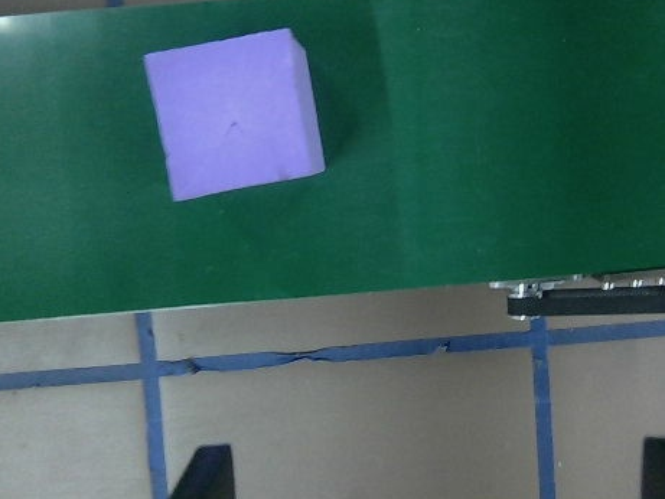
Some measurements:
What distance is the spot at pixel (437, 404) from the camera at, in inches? Approximately 16.4 in.
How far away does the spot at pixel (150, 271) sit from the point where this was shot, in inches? 13.5 in, roughly.
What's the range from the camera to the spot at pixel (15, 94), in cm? Roughly 34.1 cm from the viewpoint.
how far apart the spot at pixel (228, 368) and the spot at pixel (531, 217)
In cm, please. They're about 20.8 cm apart.
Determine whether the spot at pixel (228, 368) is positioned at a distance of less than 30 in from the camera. Yes
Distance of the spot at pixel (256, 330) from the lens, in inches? I'd estimate 16.5 in.
